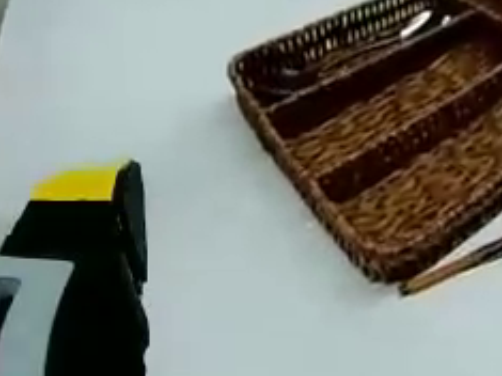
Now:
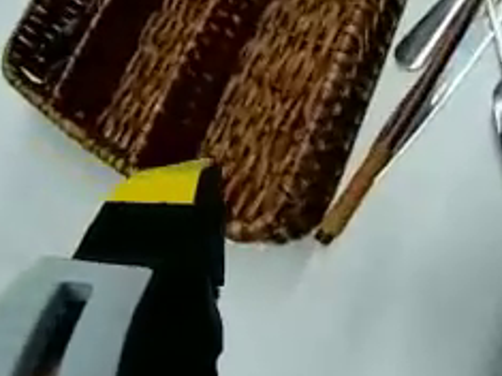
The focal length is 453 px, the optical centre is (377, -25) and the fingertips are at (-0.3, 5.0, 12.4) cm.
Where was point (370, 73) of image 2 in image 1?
[493, 211]
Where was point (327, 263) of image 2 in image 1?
[397, 308]
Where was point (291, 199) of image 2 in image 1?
[396, 258]
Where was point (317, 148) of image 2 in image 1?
[433, 238]
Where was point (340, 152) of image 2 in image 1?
[447, 246]
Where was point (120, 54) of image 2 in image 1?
[324, 113]
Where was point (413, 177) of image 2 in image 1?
[486, 284]
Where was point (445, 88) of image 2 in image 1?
out of view
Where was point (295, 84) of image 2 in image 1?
[441, 193]
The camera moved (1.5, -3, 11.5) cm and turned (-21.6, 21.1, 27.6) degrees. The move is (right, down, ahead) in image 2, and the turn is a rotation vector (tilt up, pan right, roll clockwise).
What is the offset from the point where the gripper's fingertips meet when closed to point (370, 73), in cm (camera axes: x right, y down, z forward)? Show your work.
Match in image 1: (493, 211)
Lens distortion: too large to triangulate
Depth ≈ 23.2 cm
Right of the camera = (x - centre x) * depth / focal length = (370 - 377) * 23.2 / 453 = -0.4 cm
Down from the camera = (y - centre y) * depth / focal length = (73 - (-25)) * 23.2 / 453 = 5.0 cm
From the fingertips = (right, down, depth) - fingertips = (-0.4, 5.0, 23.2) - (-0.3, 5.0, 12.4) = (-0.1, 0.0, 10.8) cm
Between the fingers? no
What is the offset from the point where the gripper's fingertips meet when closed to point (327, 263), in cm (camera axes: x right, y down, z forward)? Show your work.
Match in image 1: (397, 308)
Lens distortion: too large to triangulate
Depth ≈ 18.6 cm
Right of the camera ≈ -2.4 cm
Down from the camera ≈ 14.0 cm
From the fingertips = (right, down, depth) - fingertips = (-2.4, 14.0, 18.6) - (-0.3, 5.0, 12.4) = (-2.1, 9.0, 6.2) cm
Between the fingers? no
